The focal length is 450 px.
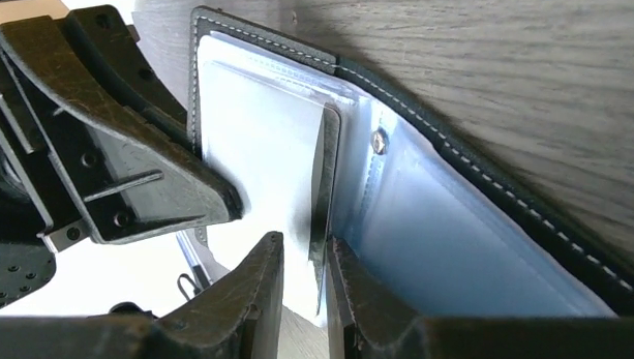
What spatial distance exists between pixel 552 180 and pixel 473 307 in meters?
0.038

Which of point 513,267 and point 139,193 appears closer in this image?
point 513,267

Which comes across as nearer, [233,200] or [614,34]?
[614,34]

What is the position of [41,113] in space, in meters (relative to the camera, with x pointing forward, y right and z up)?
(0.181, -0.113, 0.027)

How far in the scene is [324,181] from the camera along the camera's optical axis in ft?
0.441

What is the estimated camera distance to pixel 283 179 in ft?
0.477

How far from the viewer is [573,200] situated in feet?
0.247

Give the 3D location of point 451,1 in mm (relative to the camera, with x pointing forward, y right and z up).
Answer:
(89, 26, 35)

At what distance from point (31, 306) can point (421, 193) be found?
80.2 cm

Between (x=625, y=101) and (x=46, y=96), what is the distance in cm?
19.8

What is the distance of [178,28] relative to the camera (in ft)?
1.105

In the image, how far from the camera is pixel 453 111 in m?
0.096

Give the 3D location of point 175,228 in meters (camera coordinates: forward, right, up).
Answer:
(0.182, -0.058, -0.020)

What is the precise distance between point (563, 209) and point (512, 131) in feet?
0.054

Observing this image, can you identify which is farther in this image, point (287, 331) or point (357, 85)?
point (287, 331)

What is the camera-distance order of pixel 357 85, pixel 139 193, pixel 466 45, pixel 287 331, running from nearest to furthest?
pixel 466 45, pixel 357 85, pixel 139 193, pixel 287 331

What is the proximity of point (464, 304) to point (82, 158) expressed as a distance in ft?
0.536

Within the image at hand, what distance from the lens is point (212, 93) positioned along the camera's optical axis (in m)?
0.149

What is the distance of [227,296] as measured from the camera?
88 millimetres

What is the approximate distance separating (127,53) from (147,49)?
1.189ft

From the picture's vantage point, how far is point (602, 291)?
0.073m

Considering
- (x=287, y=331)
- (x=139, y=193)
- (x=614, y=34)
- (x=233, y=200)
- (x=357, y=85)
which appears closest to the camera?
(x=614, y=34)

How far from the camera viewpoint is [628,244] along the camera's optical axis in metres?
0.068
